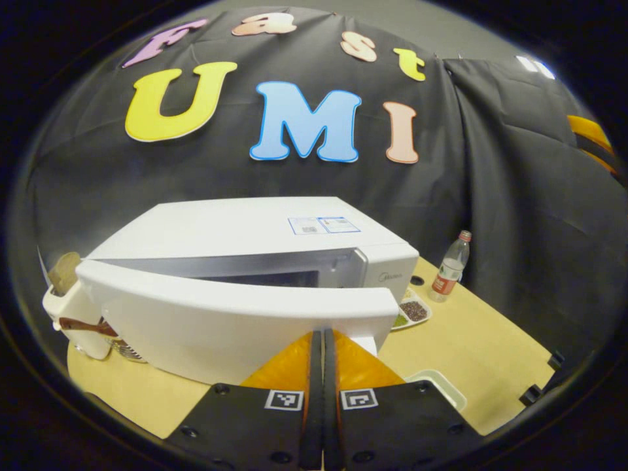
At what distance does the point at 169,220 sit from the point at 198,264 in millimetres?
165

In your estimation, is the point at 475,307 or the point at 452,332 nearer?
the point at 452,332

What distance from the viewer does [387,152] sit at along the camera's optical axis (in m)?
0.725

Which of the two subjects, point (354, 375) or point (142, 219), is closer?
point (354, 375)

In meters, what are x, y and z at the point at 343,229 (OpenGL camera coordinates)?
(0.040, 0.009, -0.288)

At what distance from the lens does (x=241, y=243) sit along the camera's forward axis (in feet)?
0.741

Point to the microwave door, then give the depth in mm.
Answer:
(243,320), 121 mm

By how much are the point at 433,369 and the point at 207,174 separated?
2.545 ft

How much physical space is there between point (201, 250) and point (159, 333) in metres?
0.110

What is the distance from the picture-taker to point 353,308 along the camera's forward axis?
12.8 cm

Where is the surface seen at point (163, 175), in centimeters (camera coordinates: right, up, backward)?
(-42.2, 19.0, -45.0)

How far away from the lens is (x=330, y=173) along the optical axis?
68.0cm

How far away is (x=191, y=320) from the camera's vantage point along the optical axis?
11.9 centimetres

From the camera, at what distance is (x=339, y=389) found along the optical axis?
67 mm

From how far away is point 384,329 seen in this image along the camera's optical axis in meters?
0.133

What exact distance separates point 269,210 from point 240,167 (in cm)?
30.2

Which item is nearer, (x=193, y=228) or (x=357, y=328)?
(x=357, y=328)

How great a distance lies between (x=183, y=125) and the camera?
42.5 centimetres
